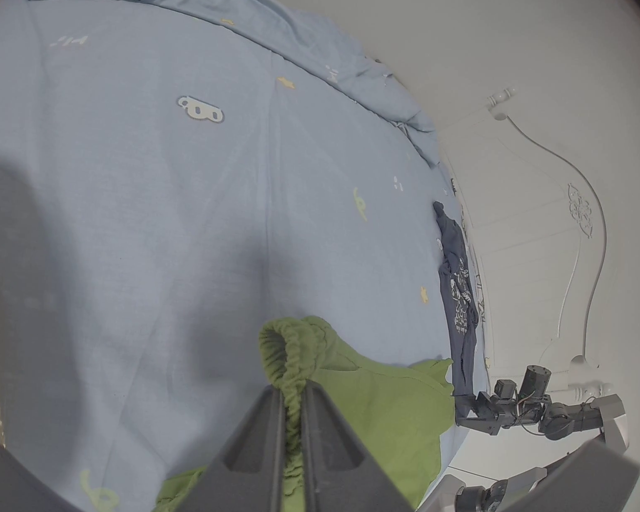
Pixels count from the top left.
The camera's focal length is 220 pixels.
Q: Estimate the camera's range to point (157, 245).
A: Depth: 12.7 cm.
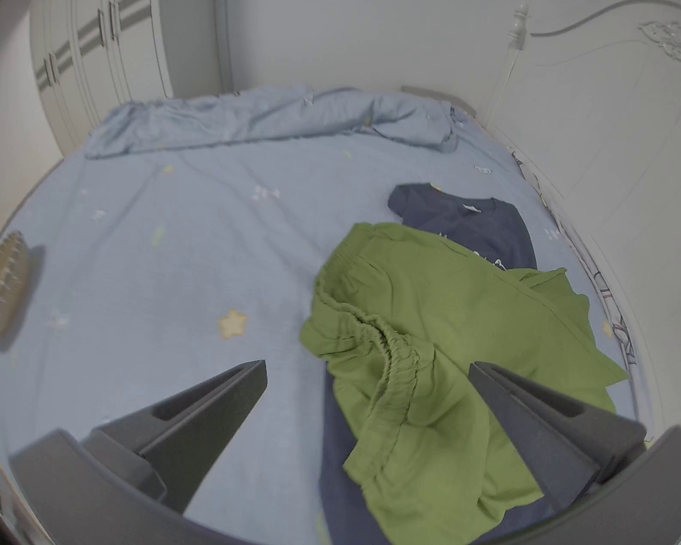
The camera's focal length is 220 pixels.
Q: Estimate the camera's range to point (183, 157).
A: Depth: 45.9 cm.
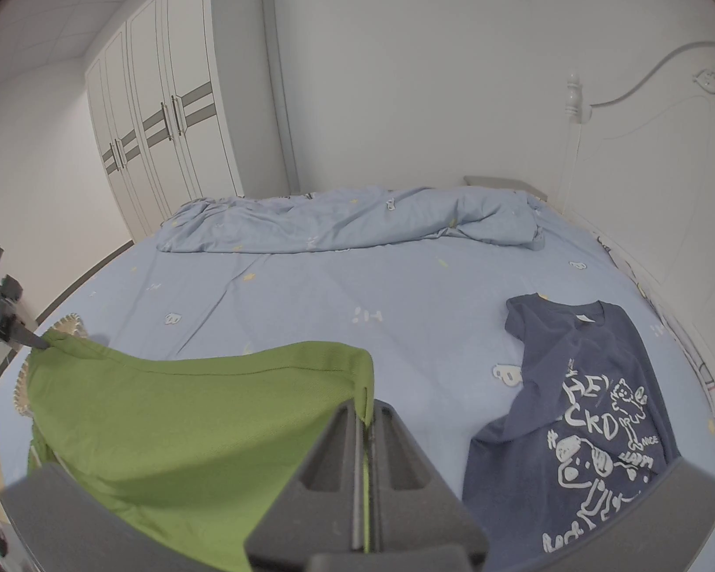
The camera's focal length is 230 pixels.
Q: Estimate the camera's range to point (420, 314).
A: Depth: 35.6 cm.
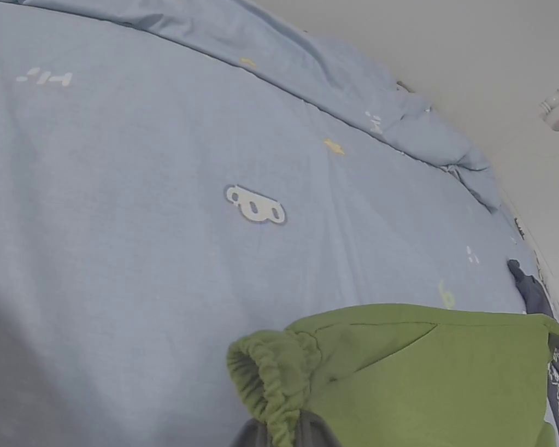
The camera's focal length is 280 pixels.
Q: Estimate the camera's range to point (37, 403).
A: Depth: 7.9 cm.
